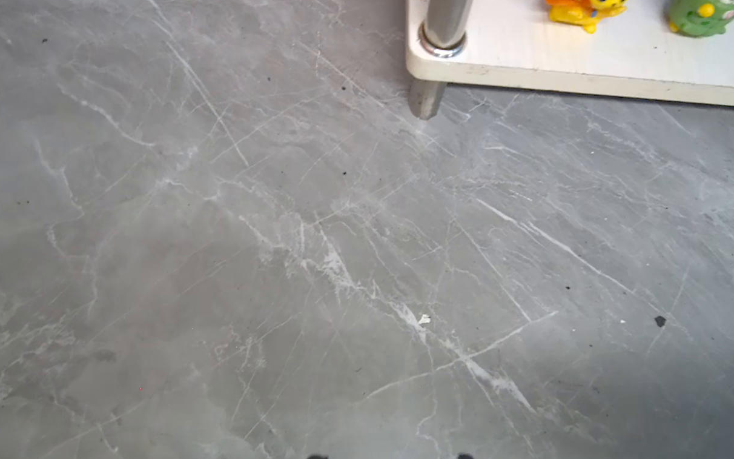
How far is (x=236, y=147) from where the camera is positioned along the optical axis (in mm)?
299

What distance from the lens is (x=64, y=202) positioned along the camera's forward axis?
0.281 m

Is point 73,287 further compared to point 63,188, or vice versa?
point 63,188

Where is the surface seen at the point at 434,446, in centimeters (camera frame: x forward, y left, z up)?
(23.7, -4.1, -12.1)

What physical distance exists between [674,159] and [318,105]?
283mm

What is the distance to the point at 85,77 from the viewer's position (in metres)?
0.314

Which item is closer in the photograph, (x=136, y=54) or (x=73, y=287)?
(x=73, y=287)

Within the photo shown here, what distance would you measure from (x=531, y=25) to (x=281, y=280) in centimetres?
22.4

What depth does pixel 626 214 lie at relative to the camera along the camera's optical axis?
0.293 m

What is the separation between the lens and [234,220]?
28.1 centimetres

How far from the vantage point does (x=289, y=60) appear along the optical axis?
327mm

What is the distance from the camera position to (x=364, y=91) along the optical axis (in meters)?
0.320

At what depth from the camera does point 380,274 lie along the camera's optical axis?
0.272 m

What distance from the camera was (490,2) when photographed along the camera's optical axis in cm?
26.8

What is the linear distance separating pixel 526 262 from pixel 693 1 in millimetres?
182

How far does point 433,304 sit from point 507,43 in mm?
162

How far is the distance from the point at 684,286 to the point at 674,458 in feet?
0.355

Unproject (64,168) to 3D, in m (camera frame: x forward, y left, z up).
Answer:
(0.289, 0.203, 0.038)

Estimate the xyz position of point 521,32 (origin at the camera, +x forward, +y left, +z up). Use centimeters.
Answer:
(26.1, -10.0, 11.8)

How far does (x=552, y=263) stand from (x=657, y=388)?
100mm

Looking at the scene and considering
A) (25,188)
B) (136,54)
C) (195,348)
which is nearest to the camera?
(195,348)

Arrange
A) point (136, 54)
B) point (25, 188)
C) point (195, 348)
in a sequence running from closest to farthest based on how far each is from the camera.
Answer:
point (195, 348) → point (25, 188) → point (136, 54)
